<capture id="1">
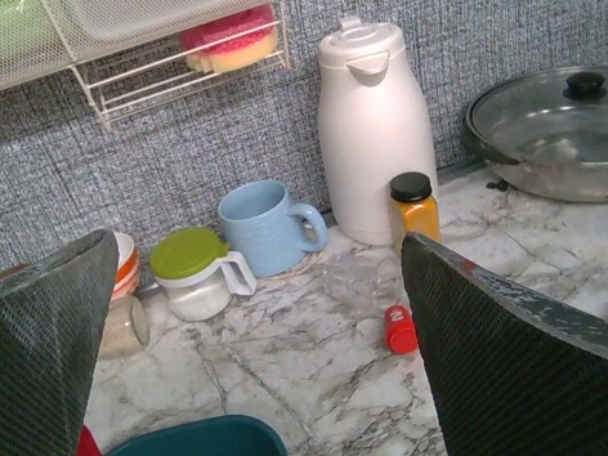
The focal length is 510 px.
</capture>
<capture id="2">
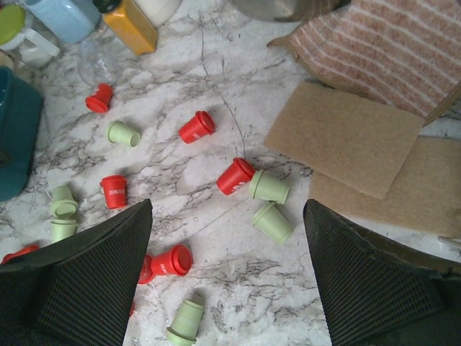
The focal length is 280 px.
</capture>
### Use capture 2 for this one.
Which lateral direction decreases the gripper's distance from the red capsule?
left

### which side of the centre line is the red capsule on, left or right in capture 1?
right

